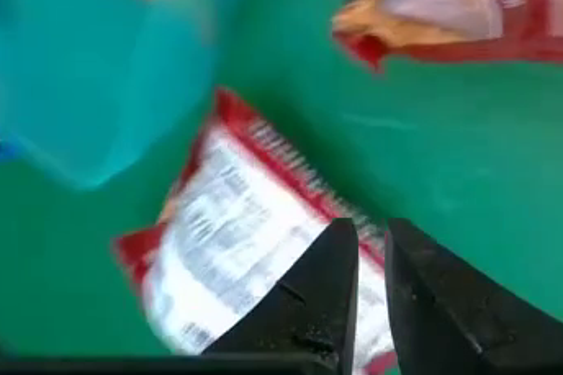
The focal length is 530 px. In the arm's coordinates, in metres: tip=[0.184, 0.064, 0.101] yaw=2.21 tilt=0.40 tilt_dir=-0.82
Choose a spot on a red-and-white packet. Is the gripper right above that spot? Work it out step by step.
Red-and-white packet: at (244, 257)
Going straight down, the gripper lands at: (464, 102)
Offset right in the image ≈ -0.067 m
Offset up in the image ≈ -0.055 m
Image right, in the arm's axes = (cos(yaw), sin(yaw)) = (cos(2.21), sin(2.21)) = (-0.597, 0.803)
Image up, in the arm's axes = (-sin(yaw), cos(yaw)) = (-0.803, -0.597)
Move = offset right · image right + offset up · image up = -0.067 · (-0.597, 0.803) + (-0.055) · (-0.803, -0.597) = (0.084, -0.021) m
Goal = tip + move = (0.184, 0.064) + (0.084, -0.021) = (0.268, 0.043) m
Length of the move = √(0.084² + (-0.021)²) = 0.087 m
Lined up (within 0.02 m)? 0.087 ≥ 0.02, so no
